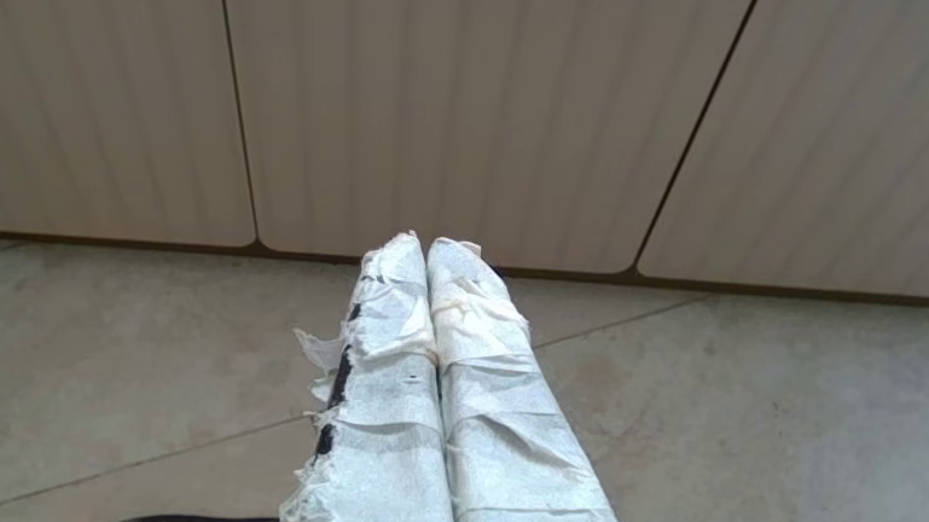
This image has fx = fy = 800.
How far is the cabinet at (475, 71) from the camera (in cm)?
69.0
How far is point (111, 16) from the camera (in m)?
0.667
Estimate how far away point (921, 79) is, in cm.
65.7
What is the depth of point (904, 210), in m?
0.784
